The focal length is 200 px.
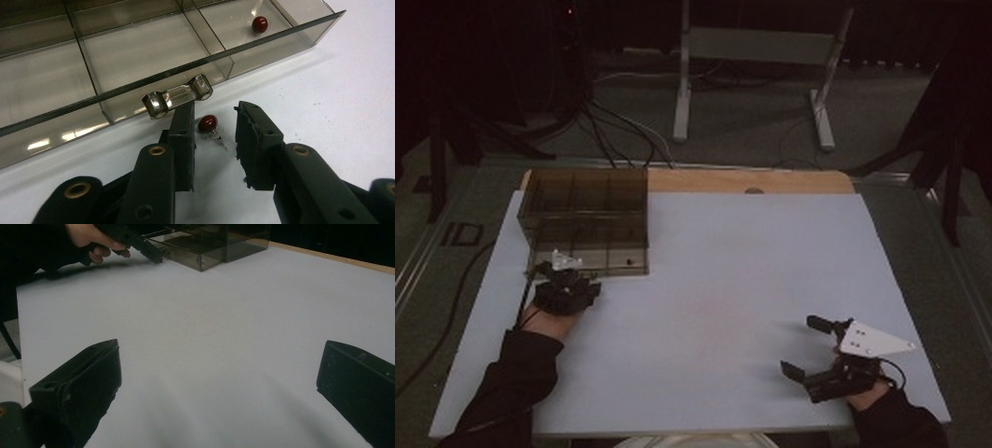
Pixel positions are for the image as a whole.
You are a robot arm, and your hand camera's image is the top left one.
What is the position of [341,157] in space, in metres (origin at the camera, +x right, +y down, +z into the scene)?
(0.083, 0.027, 0.116)

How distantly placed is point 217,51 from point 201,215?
3.87 inches

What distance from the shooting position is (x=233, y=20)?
0.506 feet

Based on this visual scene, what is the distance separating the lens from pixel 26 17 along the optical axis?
0.131 metres

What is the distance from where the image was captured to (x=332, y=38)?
15.7 cm

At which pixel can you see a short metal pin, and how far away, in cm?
[208, 124], 11.1 cm

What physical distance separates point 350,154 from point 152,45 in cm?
14.0

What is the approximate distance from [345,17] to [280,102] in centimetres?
11.2

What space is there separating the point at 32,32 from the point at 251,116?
14.7 centimetres

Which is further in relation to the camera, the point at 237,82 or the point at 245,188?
the point at 237,82

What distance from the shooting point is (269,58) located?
0.426ft

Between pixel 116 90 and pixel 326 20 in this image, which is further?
pixel 326 20

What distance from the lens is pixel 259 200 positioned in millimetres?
103

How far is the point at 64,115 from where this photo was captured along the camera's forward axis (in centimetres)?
8.2

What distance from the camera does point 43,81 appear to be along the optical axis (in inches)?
4.63

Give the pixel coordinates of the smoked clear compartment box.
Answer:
(140, 51)

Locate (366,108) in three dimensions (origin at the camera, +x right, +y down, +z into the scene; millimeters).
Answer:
(111, -2, 132)

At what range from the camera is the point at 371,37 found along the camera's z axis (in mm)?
162

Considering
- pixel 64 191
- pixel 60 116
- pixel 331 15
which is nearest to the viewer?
pixel 64 191
